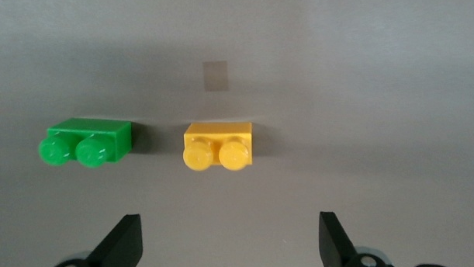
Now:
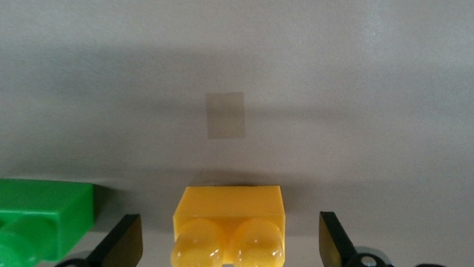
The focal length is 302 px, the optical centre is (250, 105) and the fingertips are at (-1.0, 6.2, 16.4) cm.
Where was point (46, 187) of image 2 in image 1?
[103, 122]
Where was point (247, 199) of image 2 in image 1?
[230, 128]
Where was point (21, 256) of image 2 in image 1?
[97, 150]
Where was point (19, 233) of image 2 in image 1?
[96, 139]
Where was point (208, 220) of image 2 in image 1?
[205, 137]
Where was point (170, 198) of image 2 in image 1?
[181, 130]
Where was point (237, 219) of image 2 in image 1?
[222, 137]
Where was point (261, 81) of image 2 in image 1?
[238, 55]
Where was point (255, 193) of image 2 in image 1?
[235, 125]
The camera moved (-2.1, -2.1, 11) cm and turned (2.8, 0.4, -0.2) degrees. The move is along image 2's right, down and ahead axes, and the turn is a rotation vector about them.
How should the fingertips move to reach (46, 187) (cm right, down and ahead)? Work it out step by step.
In image 1: (103, 122)
Lens distortion: small
Without the rotation = (103, 122) rotated by (-2.8, -0.4, 0.2) degrees = (100, 136)
Parallax in x = 100 - 46 = 54 px
Pixels from centre = 100 - 250 = -150 px
Depth = (focal length * move right - pixels from centre * move ahead) / parallax = (302 * (-2.1) - (-150) * 11) / 54 = (-634.2 - (-1650)) / 54 = 1015.8 / 54 = 18.8 cm
Right of the camera = (x - centre x) * depth / focal length = (46 - 250) * 18.8 / 302 = -12.7 cm
Down from the camera = (y - centre y) * depth / focal length = (187 - 105) * 18.8 / 302 = 5.1 cm
Offset = (right, down, depth) - fingertips = (-12.7, 5.1, 18.8) - (-1.0, 6.2, 16.4) = (-11.7, -1.1, 2.4) cm
Would closing now pinch that exact spot? no
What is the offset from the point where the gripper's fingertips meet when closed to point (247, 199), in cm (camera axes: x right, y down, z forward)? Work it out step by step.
In image 1: (230, 128)
Lens distortion: small
Without the rotation = (230, 128) rotated by (-2.8, -0.4, 0.2) degrees = (228, 143)
Parallax in y = 143 - 199 = -56 px
Pixels from centre = 143 - 105 = 38 px
Depth = (focal length * move down - pixels from centre * move ahead) / parallax = (302 * (-2.1) - 38 * 11) / (-56) = (-634.2 - 418) / (-56) = -1052.2 / (-56) = 18.8 cm
Right of the camera = (x - centre x) * depth / focal length = (247 - 250) * 18.8 / 302 = -0.2 cm
Down from the camera = (y - centre y) * depth / focal length = (199 - 105) * 18.8 / 302 = 5.9 cm
Offset = (right, down, depth) - fingertips = (-0.2, 5.9, 18.8) - (-1.0, 6.2, 16.4) = (0.8, -0.3, 2.4) cm
Would closing now pinch that exact spot? no
